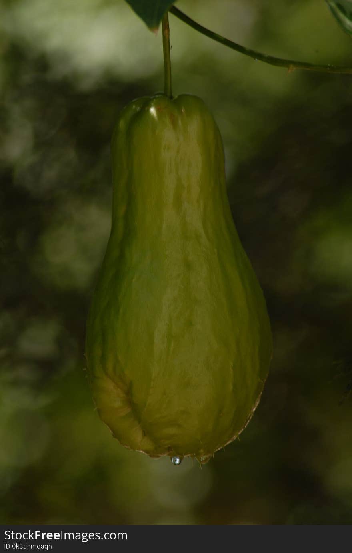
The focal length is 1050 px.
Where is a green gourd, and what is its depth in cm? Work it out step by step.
Pixel: (174, 291)
Endpoints: (166, 97), (182, 457)
Size in pixels = sqrt((182 - 166)^2 + (457 - 97)^2) = 360 px
Actual size: about 14.6 cm
Distance = focal length * actual size / size in pixels = 1050 * 14.6 / 360 = 42.6 cm
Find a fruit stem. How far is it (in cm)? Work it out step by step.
Pixel: (167, 55)
Endpoints: (166, 13), (169, 97)
Size in pixels = sqrt((169 - 166)^2 + (97 - 13)^2) = 84 px
Actual size: about 3.5 cm
Distance = focal length * actual size / size in pixels = 1050 * 3.5 / 84 = 43.8 cm
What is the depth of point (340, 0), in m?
0.458
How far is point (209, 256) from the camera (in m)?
0.428
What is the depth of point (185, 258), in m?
0.425
